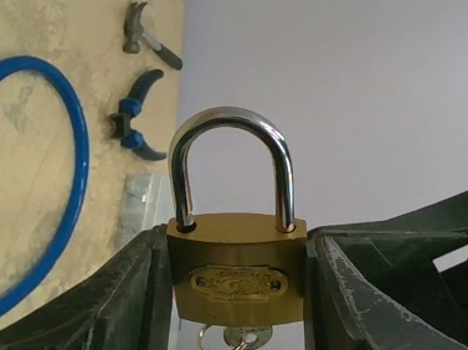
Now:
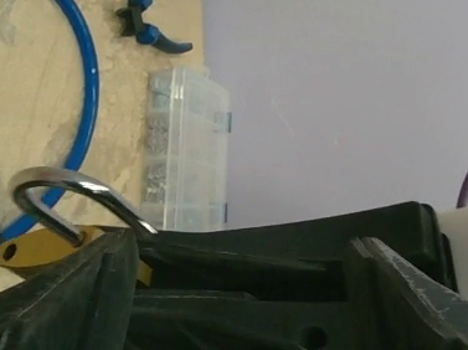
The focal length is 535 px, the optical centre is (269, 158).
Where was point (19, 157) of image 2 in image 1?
[9, 237]
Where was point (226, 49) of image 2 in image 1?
[193, 162]
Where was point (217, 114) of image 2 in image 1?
hidden
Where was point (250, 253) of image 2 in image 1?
moved
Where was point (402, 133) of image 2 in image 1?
hidden
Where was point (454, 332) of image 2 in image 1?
on the gripper
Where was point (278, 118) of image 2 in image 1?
hidden
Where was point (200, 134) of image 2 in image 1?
hidden
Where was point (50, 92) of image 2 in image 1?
[45, 180]
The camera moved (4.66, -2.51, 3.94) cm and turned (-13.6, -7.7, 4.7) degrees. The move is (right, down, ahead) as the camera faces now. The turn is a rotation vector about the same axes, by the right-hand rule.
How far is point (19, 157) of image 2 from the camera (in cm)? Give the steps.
Same point in image 1: (9, 237)
Lens distortion: small
Without the rotation = (9, 237) rotated by (13.6, 7.7, -4.7) degrees = (97, 125)
Parallax in x = 97 - 19 = 78 px
Pixels from centre = 97 - 269 = -172 px
Depth = (focal length * move right - pixels from centre * move ahead) / parallax = (535 * 4.66 - (-172) * 3.94) / 78 = (2493.1 - (-677.68)) / 78 = 3170.78 / 78 = 40.7 cm
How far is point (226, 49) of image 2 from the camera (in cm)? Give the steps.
Same point in image 1: (193, 162)
Lens distortion: small
Without the rotation = (193, 162) rotated by (13.6, 7.7, -4.7) degrees = (260, 37)
Parallax in x = 260 - 226 = 34 px
Pixels from centre = 260 - 269 = -9 px
Depth = (focal length * move right - pixels from centre * move ahead) / parallax = (535 * 4.66 - (-9) * 3.94) / 34 = (2493.1 - (-35.46)) / 34 = 2528.56 / 34 = 74.4 cm
